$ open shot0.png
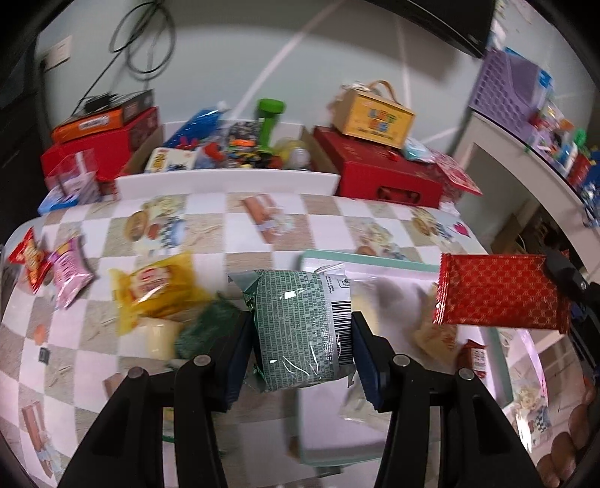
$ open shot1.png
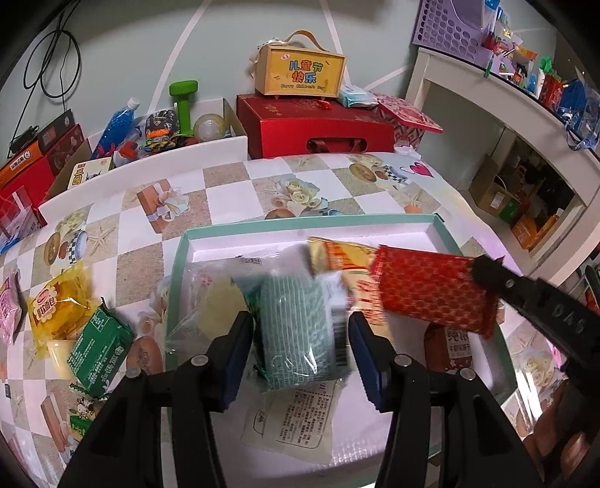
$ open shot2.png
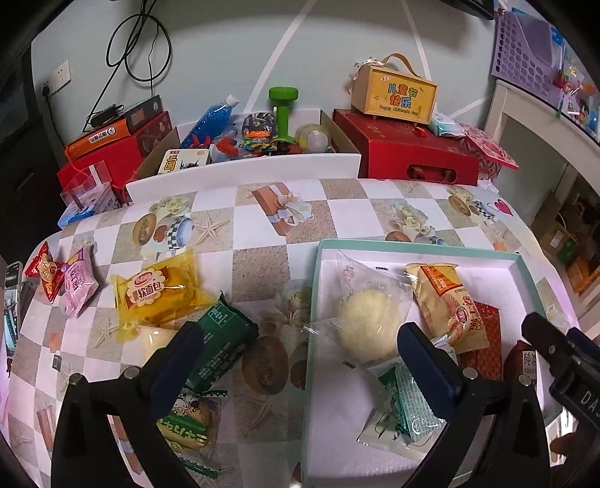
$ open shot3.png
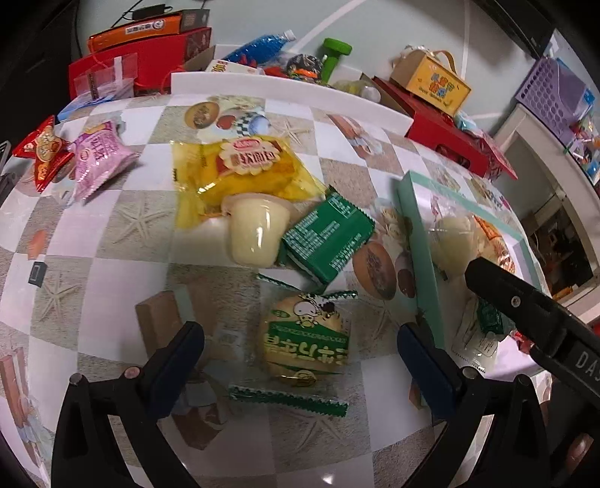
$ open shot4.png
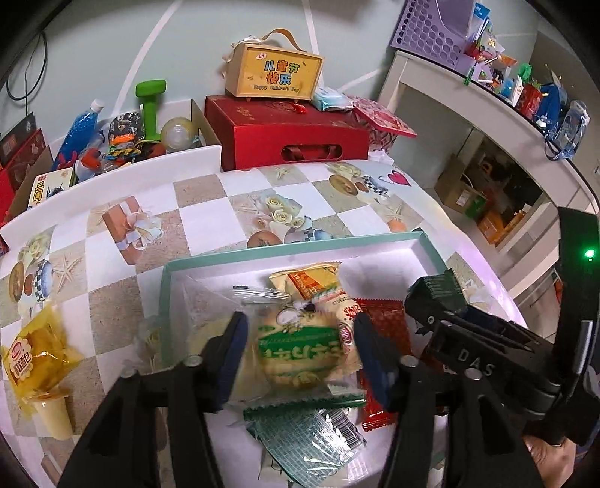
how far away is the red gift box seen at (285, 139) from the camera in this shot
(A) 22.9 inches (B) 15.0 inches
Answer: B
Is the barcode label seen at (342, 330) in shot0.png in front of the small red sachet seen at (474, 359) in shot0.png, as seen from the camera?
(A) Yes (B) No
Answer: A
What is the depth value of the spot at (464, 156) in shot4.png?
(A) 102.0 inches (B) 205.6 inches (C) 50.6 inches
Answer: C
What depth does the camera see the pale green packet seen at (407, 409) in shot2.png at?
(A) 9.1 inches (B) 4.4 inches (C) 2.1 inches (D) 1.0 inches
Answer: B
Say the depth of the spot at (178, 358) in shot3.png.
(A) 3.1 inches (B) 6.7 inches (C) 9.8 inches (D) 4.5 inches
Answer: A
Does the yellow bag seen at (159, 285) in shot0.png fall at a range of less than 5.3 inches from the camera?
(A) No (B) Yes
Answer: A
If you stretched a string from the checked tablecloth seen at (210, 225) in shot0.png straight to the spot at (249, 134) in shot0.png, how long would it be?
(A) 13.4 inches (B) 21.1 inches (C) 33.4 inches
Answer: A
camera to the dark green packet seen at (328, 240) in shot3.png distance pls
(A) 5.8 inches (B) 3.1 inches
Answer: A
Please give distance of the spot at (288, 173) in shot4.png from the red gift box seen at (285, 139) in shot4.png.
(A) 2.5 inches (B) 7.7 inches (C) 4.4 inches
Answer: C
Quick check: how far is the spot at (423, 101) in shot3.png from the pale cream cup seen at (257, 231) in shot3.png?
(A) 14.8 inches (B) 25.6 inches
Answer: B
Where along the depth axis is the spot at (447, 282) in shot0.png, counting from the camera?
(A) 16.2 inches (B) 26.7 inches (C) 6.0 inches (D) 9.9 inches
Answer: C
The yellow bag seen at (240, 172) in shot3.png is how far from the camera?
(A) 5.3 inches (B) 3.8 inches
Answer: A
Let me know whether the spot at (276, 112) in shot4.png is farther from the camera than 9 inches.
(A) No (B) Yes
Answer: B
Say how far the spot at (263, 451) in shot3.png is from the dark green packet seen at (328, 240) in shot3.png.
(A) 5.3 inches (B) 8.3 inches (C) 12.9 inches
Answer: A
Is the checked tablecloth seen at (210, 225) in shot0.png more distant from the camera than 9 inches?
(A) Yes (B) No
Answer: A
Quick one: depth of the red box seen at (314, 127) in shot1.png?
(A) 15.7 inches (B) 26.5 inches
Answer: A
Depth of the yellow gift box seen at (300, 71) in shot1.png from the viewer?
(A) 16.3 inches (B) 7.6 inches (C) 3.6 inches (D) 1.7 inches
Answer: A
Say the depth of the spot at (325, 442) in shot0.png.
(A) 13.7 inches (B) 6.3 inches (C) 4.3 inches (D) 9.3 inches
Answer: B
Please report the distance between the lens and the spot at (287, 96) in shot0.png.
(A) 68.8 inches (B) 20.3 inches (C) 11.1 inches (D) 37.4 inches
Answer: B
